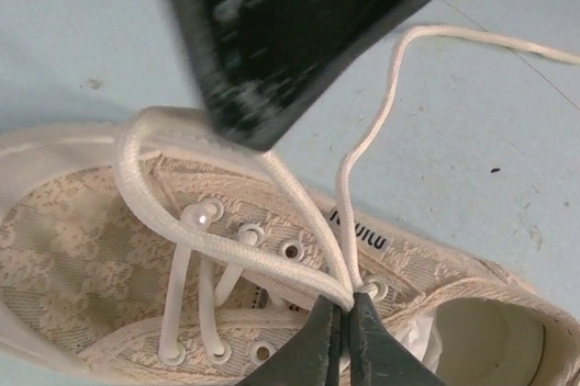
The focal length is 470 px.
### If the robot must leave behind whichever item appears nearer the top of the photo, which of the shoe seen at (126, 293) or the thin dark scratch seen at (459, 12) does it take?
the shoe

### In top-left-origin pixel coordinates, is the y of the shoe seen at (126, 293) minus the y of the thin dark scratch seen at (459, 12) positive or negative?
positive

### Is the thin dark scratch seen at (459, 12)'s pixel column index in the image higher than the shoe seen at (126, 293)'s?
yes

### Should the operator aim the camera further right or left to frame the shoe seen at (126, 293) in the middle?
left

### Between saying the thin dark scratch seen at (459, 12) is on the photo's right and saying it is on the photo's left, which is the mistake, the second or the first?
the second

